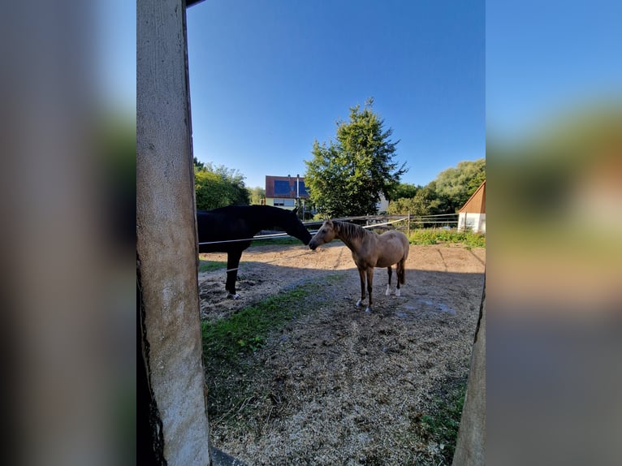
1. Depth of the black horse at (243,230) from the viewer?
9.9 ft
